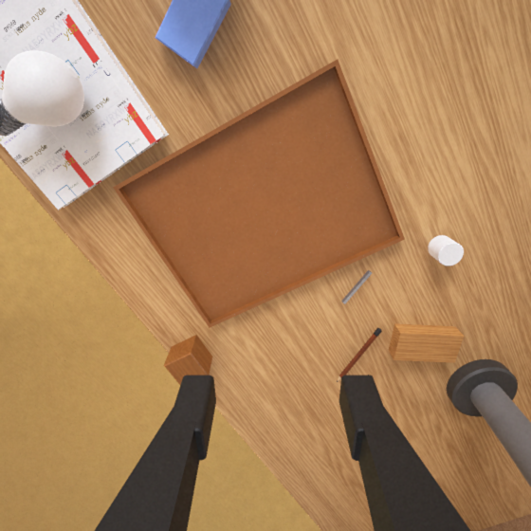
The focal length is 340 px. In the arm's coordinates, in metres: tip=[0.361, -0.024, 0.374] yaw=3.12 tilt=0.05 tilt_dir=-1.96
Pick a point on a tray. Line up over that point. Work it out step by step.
Tray: at (266, 199)
Spot straight below the gripper: (268, 204)
Error right in the picture ≈ -0.001 m
Error up in the picture ≈ 0.006 m
Picture right, in the arm's axes = (cos(yaw), sin(yaw)) = (cos(3.12), sin(3.12)) = (-1.000, 0.022)
Picture up, in the arm's axes = (-sin(yaw), cos(yaw)) = (-0.022, -1.000)
Move = error right × picture right + error up × picture up = -0.001 × (-1.000, 0.022) + 0.006 × (-0.022, -1.000) = (0.001, -0.006) m
Target = tip + move = (0.361, -0.024) + (0.001, -0.006) = (0.362, -0.030) m
Length of the move = √(0.001² + (-0.006)²) = 0.006 m
Lined up before moving (within 0.02 m)? 0.006 < 0.02, so yes
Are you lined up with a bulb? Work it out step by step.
Bulb: at (39, 92)
Spot straight below the gripper: (268, 204)
Error right in the picture ≈ -0.185 m
Error up in the picture ≈ 0.113 m
Picture right, in the arm's axes = (cos(yaw), sin(yaw)) = (cos(3.12), sin(3.12)) = (-1.000, 0.022)
Picture up, in the arm's axes = (-sin(yaw), cos(yaw)) = (-0.022, -1.000)
Move = error right × picture right + error up × picture up = -0.185 × (-1.000, 0.022) + 0.113 × (-0.022, -1.000) = (0.183, -0.117) m
Target = tip + move = (0.361, -0.024) + (0.183, -0.117) = (0.544, -0.141) m
Length of the move = √(0.183² + (-0.117)²) = 0.217 m
Lined up (within 0.02 m)? 0.217 ≥ 0.02, so no
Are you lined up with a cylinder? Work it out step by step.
Cylinder: at (446, 250)
Spot straight below the gripper: (268, 204)
Error right in the picture ≈ 0.199 m
Error up in the picture ≈ -0.051 m
Picture right, in the arm's axes = (cos(yaw), sin(yaw)) = (cos(3.12), sin(3.12)) = (-1.000, 0.022)
Picture up, in the arm's axes = (-sin(yaw), cos(yaw)) = (-0.022, -1.000)
Move = error right × picture right + error up × picture up = 0.199 × (-1.000, 0.022) + (-0.051) × (-0.022, -1.000) = (-0.198, 0.055) m
Target = tip + move = (0.361, -0.024) + (-0.198, 0.055) = (0.163, 0.031) m
Length of the move = √((-0.198)² + 0.055²) = 0.205 m
Lined up (within 0.02 m)? 0.205 ≥ 0.02, so no
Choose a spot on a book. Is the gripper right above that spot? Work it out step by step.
Book: at (103, 116)
Spot straight below the gripper: (268, 204)
Error right in the picture ≈ -0.161 m
Error up in the picture ≈ 0.096 m
Picture right, in the arm's axes = (cos(yaw), sin(yaw)) = (cos(3.12), sin(3.12)) = (-1.000, 0.022)
Picture up, in the arm's axes = (-sin(yaw), cos(yaw)) = (-0.022, -1.000)
Move = error right × picture right + error up × picture up = -0.161 × (-1.000, 0.022) + 0.096 × (-0.022, -1.000) = (0.159, -0.100) m
Target = tip + move = (0.361, -0.024) + (0.159, -0.100) = (0.520, -0.124) m
Length of the move = √(0.159² + (-0.100)²) = 0.188 m
Lined up (within 0.02 m)? 0.188 ≥ 0.02, so no
